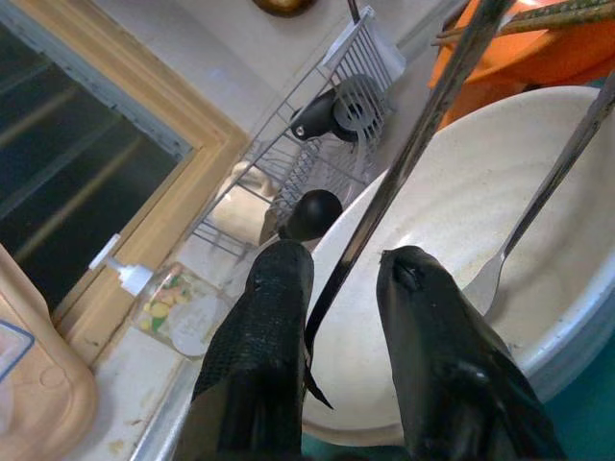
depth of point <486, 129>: 18 centimeters
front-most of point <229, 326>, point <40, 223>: point <229, 326>
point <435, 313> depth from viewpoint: 7 centimeters
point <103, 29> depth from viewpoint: 64 centimeters
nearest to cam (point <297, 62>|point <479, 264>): point <479, 264>
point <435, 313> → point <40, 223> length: 62 centimeters
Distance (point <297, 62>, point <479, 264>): 70 centimeters
